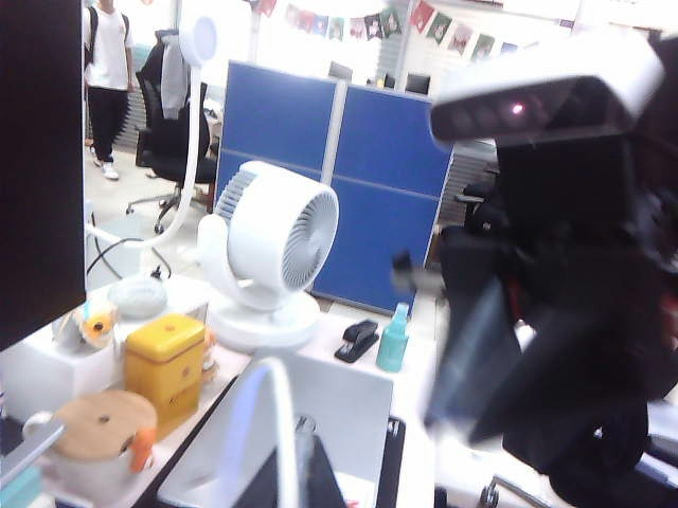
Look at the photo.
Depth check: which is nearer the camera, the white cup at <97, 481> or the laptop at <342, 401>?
The white cup.
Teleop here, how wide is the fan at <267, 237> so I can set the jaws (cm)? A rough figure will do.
Approx. 21 cm.
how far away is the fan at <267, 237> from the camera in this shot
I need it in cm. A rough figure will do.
Approx. 74 cm.
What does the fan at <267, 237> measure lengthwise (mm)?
Approx. 308 mm.
